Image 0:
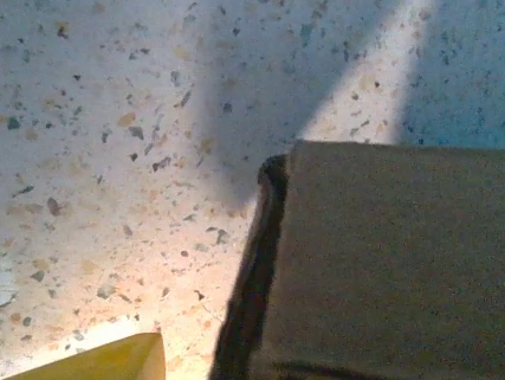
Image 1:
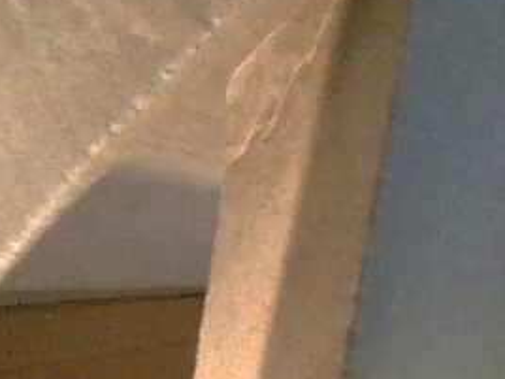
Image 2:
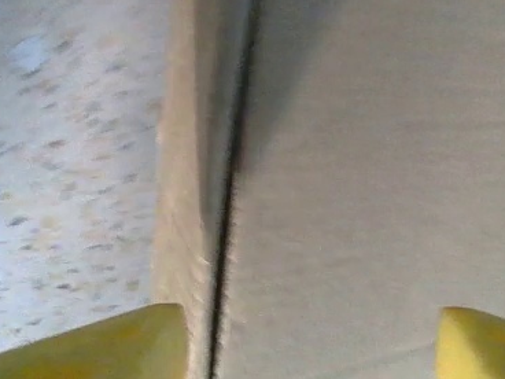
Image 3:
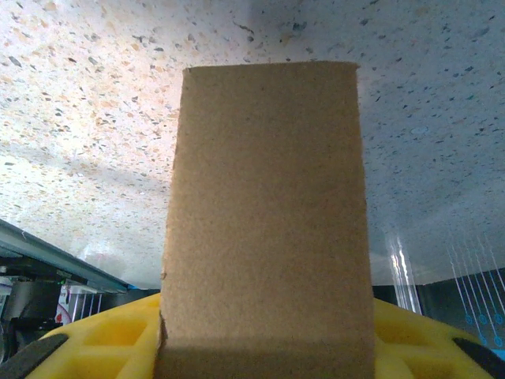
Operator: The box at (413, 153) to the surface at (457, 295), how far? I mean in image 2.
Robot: 5.1 cm
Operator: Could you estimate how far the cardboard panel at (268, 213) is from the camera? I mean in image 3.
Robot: 6.3 cm
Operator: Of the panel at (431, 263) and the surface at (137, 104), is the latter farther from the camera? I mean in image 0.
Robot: yes
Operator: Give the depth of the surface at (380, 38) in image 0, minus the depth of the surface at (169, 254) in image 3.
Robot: 4.2 cm
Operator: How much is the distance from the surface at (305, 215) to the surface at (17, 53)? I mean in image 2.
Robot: 7.1 cm
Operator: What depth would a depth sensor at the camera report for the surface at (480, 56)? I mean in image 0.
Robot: 11.9 cm
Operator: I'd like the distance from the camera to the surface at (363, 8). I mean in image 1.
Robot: 9.5 cm
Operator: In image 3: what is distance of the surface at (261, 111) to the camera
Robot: 6.8 cm
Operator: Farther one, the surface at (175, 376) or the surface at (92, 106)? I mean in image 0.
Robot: the surface at (175, 376)
